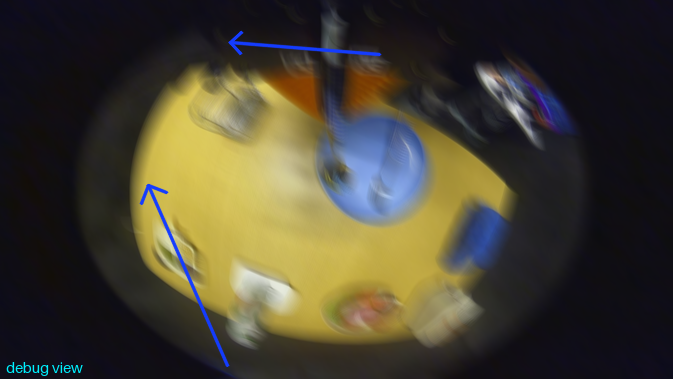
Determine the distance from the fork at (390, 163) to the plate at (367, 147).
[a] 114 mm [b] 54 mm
[b]

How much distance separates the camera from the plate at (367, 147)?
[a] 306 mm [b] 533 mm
[a]

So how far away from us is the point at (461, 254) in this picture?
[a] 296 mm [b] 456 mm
[a]

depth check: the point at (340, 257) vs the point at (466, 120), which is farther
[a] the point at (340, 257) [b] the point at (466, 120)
[b]

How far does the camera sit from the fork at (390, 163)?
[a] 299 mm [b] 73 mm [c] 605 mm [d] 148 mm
[a]

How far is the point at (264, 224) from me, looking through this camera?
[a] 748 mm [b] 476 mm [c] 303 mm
[c]

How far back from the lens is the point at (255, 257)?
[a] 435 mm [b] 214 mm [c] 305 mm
[c]

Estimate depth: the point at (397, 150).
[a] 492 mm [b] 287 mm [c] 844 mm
[b]

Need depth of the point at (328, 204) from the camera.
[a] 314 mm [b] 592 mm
[a]

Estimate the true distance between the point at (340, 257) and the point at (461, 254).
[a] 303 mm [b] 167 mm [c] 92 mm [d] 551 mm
[a]

